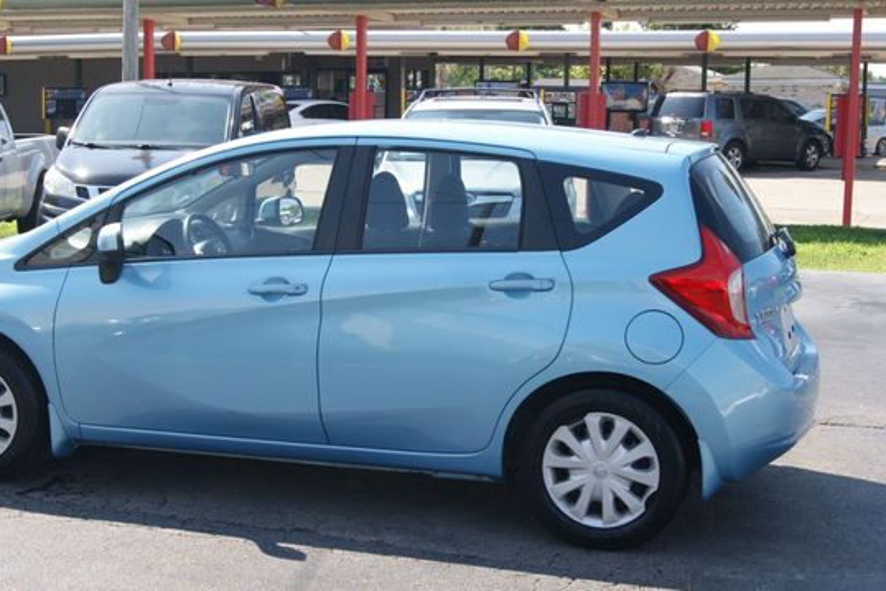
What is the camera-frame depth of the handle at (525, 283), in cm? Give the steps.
Opposite edges: (488, 284), (555, 283)
True size parallel to the image plane ≈ 23.6 cm
Apparent size = √((555 − 488)² + (284 − 283)²) = 67 px
Focal length ≈ 1450 px
Depth = focal length × true size / apparent size = 1450 × 23.6 / 67 = 510.7 cm
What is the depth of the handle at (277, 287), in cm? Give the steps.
Opposite edges: (247, 289), (308, 287)
True size parallel to the image plane ≈ 22.8 cm
Apparent size = √((308 − 247)² + (289 − 287)²) = 61 px
Depth = focal length × true size / apparent size = 1450 × 22.8 / 61 = 542.0 cm
